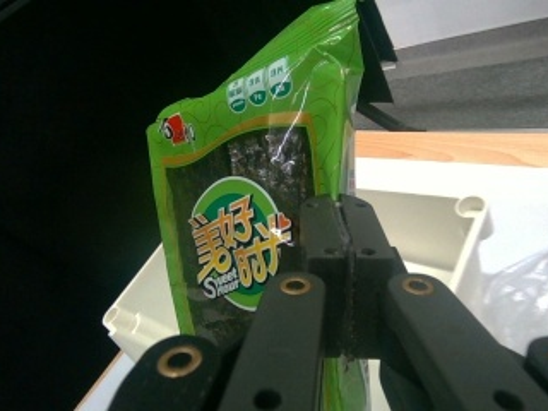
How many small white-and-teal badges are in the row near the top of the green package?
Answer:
There are three badges in the row.
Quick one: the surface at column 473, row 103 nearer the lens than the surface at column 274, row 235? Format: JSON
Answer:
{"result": false}
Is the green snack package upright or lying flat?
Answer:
The green snack package is upright, leaning slightly.
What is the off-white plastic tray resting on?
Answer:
The tray is resting on a white tabletop with a wood-coloured edge.
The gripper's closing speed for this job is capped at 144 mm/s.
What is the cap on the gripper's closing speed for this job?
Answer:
144 mm/s
